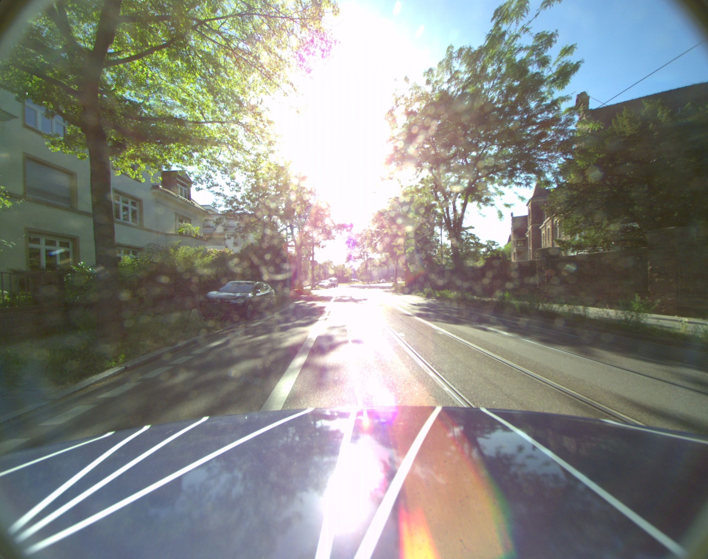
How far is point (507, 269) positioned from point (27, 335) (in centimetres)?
2047

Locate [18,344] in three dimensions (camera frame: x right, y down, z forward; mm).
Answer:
(-8492, 1556, 6264)

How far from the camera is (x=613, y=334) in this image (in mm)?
6479

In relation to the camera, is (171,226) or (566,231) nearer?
(566,231)

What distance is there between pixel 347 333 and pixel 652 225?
1677 cm

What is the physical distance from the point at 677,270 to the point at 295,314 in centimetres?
1397

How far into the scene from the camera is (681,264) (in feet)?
25.1

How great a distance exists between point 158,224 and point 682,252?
26.3 metres

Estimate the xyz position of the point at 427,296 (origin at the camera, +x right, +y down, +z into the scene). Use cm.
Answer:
(589, 115, 2043)

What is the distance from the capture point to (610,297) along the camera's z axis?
9654 millimetres

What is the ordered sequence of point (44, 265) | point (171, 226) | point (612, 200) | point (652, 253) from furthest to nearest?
point (171, 226) → point (612, 200) → point (44, 265) → point (652, 253)

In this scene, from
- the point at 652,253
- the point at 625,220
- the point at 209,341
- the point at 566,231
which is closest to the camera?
the point at 209,341

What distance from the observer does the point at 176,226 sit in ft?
65.7

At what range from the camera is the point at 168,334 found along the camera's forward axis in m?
6.73

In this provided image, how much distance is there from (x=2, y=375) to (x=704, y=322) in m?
15.9

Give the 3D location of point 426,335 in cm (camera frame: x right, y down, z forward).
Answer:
(207, 156, 726)

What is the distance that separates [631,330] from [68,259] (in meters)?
22.1

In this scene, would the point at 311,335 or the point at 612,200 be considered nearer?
the point at 311,335

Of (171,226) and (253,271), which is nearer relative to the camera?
(171,226)

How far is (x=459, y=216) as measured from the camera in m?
14.2

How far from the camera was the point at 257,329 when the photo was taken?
8.99m

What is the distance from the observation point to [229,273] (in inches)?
865

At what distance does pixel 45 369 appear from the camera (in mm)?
4032
